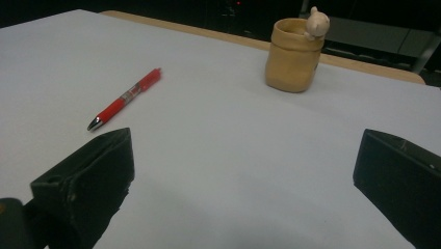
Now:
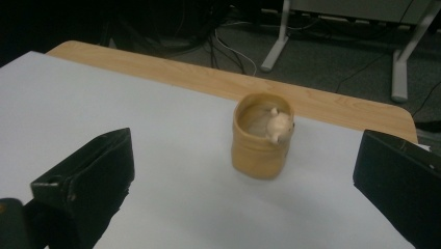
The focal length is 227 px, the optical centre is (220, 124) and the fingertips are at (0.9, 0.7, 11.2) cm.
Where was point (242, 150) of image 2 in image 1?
[280, 54]
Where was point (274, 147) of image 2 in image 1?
[309, 46]
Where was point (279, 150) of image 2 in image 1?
[313, 53]
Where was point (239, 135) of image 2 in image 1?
[280, 34]
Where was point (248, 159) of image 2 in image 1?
[284, 63]
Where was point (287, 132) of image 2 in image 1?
[324, 25]
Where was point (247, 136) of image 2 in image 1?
[287, 34]
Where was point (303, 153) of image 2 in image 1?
[327, 82]
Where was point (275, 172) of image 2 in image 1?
[305, 82]
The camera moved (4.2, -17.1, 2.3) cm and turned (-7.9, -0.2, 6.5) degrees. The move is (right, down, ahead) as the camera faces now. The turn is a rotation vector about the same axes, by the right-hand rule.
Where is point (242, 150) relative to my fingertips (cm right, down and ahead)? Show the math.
Match in image 1: (280, 54)
Lens distortion: small
Corrected for the turn = (280, 54) rotated by (7.9, 0.2, -6.5) degrees = (274, 11)
Parallax in y = 11 − 150 = -139 px
Pixels from centre = 11 − 124 = -113 px
Depth = (focal length × move down − pixels from centre × move ahead) ÷ parallax = (227 × (-17.1) − (-113) × 2.3) ÷ (-139) = (-3881.7 − (-259.9)) ÷ (-139) = -3621.8 ÷ (-139) = 26.1 cm
Right of the camera = (x − centre x) × depth ÷ focal length = (242 − 220) × 26.1 ÷ 227 = 2.5 cm
Down from the camera = (y − centre y) × depth ÷ focal length = (150 − 124) × 26.1 ÷ 227 = 3.0 cm
Offset = (right, down, depth) − fingertips = (2.5, 3.0, 26.1) − (0.9, 0.7, 11.2) = (1.6, 2.3, 14.9) cm
If I closed now, would that point be between the fingertips? no
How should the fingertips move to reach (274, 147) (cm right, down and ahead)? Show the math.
Match in image 1: (309, 46)
Lens distortion: small
Corrected for the turn = (309, 46) rotated by (7.9, 0.2, -6.5) degrees = (304, -2)
Parallax in y = -2 − 147 = -149 px
Pixels from centre = -2 − 124 = -126 px
Depth = (focal length × move down − pixels from centre × move ahead) ÷ parallax = (227 × (-17.1) − (-126) × 2.3) ÷ (-149) = (-3881.7 − (-289.8)) ÷ (-149) = -3591.9 ÷ (-149) = 24.1 cm
Right of the camera = (x − centre x) × depth ÷ focal length = (274 − 220) × 24.1 ÷ 227 = 5.7 cm
Down from the camera = (y − centre y) × depth ÷ focal length = (147 − 124) × 24.1 ÷ 227 = 2.4 cm
Offset = (right, down, depth) − fingertips = (5.7, 2.4, 24.1) − (0.9, 0.7, 11.2) = (4.8, 1.7, 12.9) cm
If I closed now, would that point be between the fingertips? no
